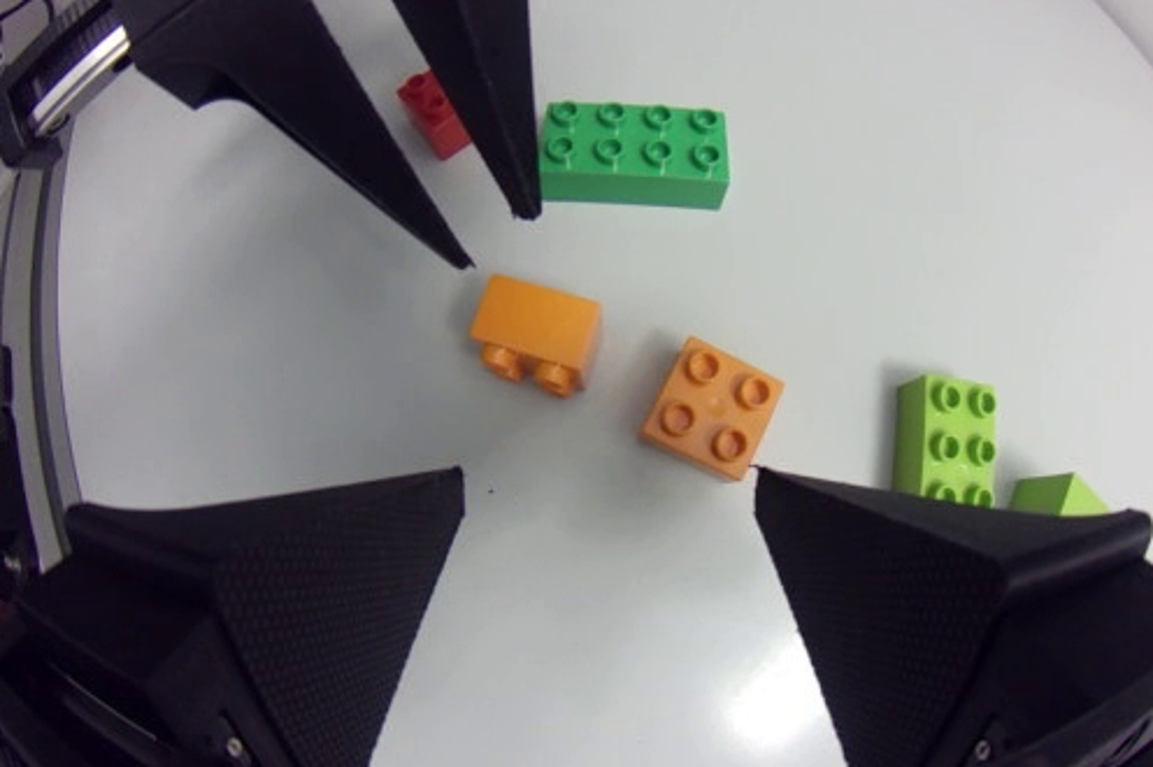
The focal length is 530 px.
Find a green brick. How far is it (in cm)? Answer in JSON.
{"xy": [624, 152], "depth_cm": 16.4}
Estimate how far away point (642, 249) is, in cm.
17.8
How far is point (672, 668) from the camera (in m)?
0.141
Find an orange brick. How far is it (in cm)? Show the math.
Pixel: (712, 410)
Edge pixels: (688, 458), (737, 360)
Span in the image = √((737 - 688)² + (458 - 360)²) = 110 px
True span ≈ 3.1 cm
Distance = focal length · true span / span in the image = 530 · 3.1 / 110 = 14.9 cm
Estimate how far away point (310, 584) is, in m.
0.055
